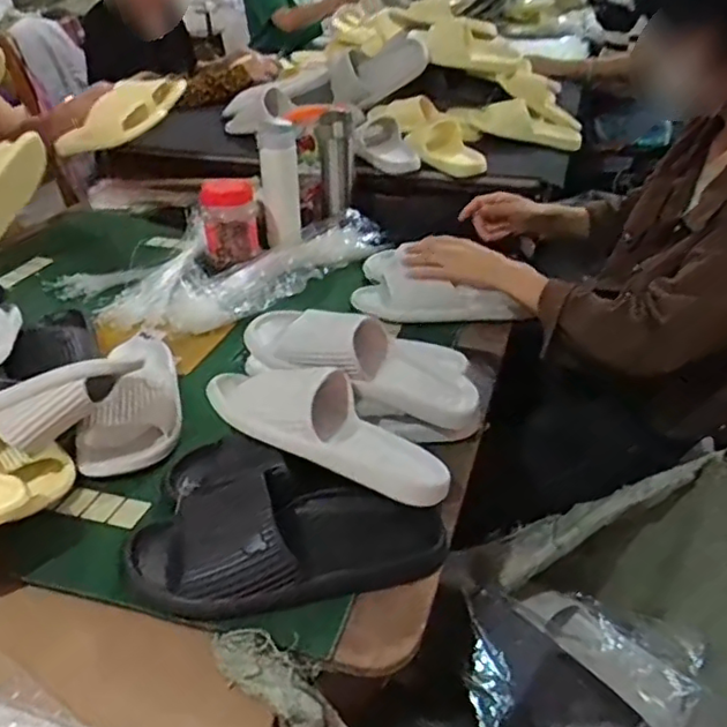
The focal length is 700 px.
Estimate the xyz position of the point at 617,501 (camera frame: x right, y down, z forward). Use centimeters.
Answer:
(29.6, 16.1, 81.8)

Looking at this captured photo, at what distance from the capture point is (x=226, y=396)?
732mm

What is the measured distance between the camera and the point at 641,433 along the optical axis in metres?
1.014

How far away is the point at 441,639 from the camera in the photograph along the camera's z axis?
2.468 ft

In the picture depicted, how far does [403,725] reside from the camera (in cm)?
72.7

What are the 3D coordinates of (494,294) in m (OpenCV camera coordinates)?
(0.191, -0.100, 1.026)

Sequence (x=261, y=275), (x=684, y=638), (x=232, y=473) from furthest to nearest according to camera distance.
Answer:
(x=261, y=275) → (x=684, y=638) → (x=232, y=473)

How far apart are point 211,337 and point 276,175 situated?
383 mm

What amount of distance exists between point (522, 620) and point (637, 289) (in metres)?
0.473

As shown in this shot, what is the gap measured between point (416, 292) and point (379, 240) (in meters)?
0.202

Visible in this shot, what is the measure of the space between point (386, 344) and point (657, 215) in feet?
1.652

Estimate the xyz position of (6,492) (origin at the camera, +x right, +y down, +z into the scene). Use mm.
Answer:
(-320, 115, 629)

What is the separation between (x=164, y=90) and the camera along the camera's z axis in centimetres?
136.6

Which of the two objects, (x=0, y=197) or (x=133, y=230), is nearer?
(x=0, y=197)

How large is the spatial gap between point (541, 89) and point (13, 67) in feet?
4.600

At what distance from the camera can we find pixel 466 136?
157.5 centimetres

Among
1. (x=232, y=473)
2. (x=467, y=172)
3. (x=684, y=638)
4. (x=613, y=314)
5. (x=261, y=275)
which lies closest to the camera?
(x=232, y=473)

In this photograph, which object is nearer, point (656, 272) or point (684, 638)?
point (684, 638)

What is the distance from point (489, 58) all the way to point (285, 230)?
658 millimetres

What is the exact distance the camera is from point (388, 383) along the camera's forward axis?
784mm

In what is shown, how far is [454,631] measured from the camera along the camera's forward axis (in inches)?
29.33

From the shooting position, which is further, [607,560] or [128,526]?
[607,560]

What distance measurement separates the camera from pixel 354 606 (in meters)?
0.615
